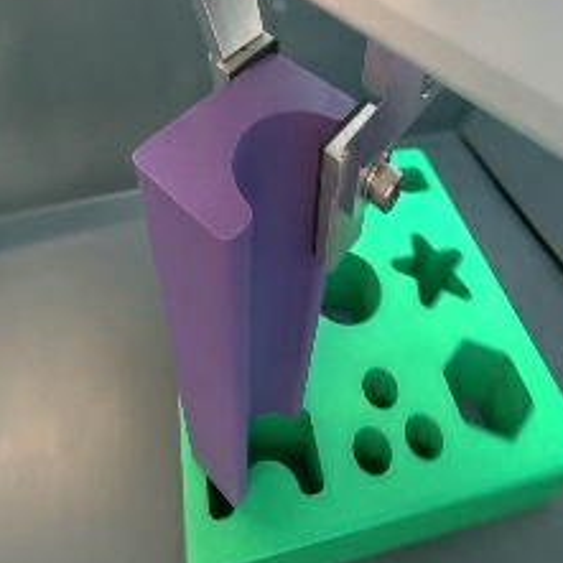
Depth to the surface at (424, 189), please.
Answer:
Approx. 353 mm.
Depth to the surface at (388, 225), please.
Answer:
Approx. 317 mm.
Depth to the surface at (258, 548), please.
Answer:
Approx. 195 mm.
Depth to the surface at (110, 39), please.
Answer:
Approx. 339 mm.
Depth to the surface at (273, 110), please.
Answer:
Approx. 120 mm.
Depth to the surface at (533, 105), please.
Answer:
Approx. 65 mm.
